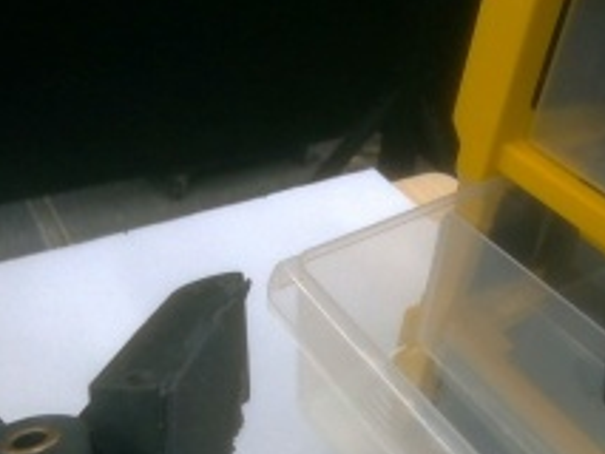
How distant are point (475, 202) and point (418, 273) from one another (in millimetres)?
35

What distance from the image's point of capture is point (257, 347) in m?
0.42

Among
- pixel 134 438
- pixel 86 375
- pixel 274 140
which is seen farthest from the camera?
pixel 274 140

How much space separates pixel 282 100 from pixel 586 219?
4.774ft

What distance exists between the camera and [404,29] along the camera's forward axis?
1.53 meters

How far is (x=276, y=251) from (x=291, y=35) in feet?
3.67

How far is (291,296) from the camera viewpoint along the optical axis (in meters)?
0.19

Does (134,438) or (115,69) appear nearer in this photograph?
(134,438)

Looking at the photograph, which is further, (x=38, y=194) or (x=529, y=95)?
(x=38, y=194)

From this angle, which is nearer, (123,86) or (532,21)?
(532,21)

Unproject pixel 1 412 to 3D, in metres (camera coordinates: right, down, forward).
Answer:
(-0.175, 0.110, 0.373)

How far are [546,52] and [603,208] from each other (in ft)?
0.19

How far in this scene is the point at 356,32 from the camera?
157.6 centimetres

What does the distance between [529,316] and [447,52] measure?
4.564 feet

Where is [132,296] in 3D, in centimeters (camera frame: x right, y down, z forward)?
(-12.1, 5.1, 45.5)

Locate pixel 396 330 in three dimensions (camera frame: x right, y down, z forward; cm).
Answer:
(3.8, 4.2, 24.4)

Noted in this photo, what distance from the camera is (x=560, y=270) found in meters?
0.24

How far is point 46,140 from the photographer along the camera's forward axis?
1.45 m

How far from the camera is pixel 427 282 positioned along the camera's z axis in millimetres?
238

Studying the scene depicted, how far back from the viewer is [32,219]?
1.52 m

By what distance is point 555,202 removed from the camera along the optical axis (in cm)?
21.6

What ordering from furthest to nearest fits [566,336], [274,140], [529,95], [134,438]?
[274,140]
[529,95]
[566,336]
[134,438]

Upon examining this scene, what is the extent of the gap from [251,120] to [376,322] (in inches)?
56.36
